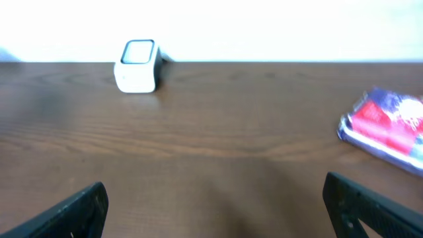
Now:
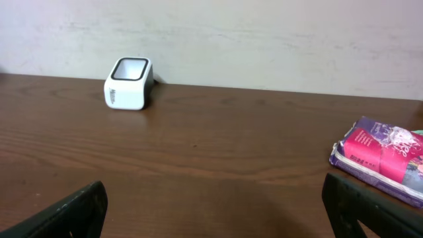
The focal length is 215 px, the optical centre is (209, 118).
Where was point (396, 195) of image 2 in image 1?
[402, 167]
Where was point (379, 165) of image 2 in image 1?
[387, 140]
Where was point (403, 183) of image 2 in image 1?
[410, 156]
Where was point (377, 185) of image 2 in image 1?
[383, 158]
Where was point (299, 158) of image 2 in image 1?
[308, 133]
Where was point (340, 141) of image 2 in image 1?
[349, 117]
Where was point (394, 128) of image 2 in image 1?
[407, 101]
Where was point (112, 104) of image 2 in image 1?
[124, 89]
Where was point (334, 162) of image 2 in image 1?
[342, 137]
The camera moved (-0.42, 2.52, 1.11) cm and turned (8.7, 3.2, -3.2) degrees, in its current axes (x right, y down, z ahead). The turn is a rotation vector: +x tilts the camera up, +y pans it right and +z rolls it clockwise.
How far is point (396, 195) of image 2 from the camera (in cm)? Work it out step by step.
In image 1: (402, 167)
Lens distortion: small
With the camera's turn undone = (402, 167) rotated by (-8.7, -3.2, 3.2) degrees = (386, 210)
Disparity in y = 210 - 195 = 15 px
Pixels from centre = 210 - 118 = 92 px
Depth = (focal length * move down - pixels from centre * move ahead) / disparity = (215 * 2.52 - 92 * 1.11) / 15 = (541.8 - 102.12) / 15 = 439.68 / 15 = 29.3 cm
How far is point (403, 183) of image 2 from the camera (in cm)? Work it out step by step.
In image 1: (410, 156)
Lens distortion: small
With the camera's turn undone = (410, 156) rotated by (-8.7, -3.2, 3.2) degrees = (393, 199)
Disparity in y = 199 - 183 = 16 px
Pixels from centre = 199 - 118 = 81 px
Depth = (focal length * move down - pixels from centre * move ahead) / disparity = (215 * 2.52 - 81 * 1.11) / 16 = (541.8 - 89.91) / 16 = 451.89 / 16 = 28.2 cm
